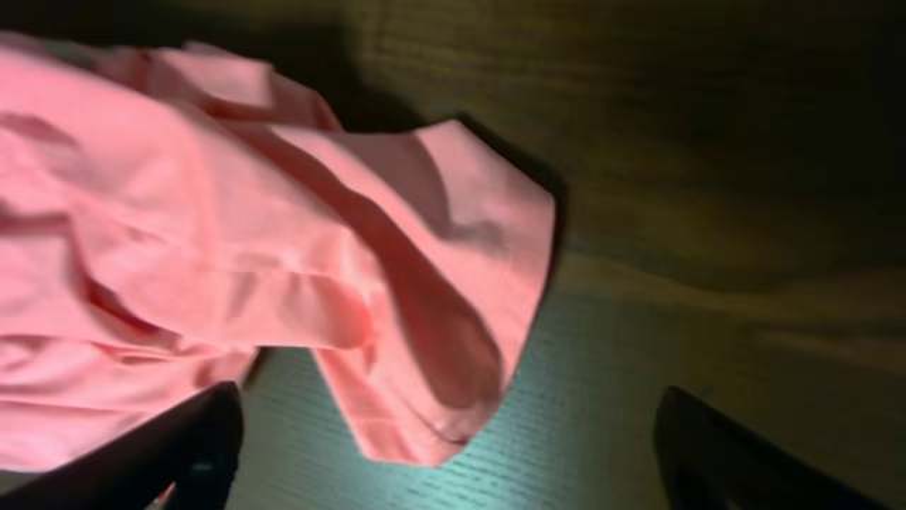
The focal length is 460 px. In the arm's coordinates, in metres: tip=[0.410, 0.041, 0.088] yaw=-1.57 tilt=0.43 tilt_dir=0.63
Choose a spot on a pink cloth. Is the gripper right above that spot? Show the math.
Pink cloth: at (221, 228)
Where the gripper would land: (511, 318)
Error right in the picture ≈ -0.095 m
Error up in the picture ≈ 0.037 m
Picture right, in the arm's axes = (cos(yaw), sin(yaw)) = (cos(-1.57), sin(-1.57)) = (0.001, -1.000)
Picture up, in the arm's axes = (-sin(yaw), cos(yaw)) = (1.000, 0.001)
Move = error right * picture right + error up * picture up = -0.095 * (0.001, -1.000) + 0.037 * (1.000, 0.001) = (0.037, 0.095) m
Goal = tip + move = (0.410, 0.041) + (0.037, 0.095) = (0.447, 0.136) m
Distance to move = sqrt(0.037^2 + 0.095^2) = 0.102 m
Lined up (within 0.02 m)? 0.102 >= 0.02, so no
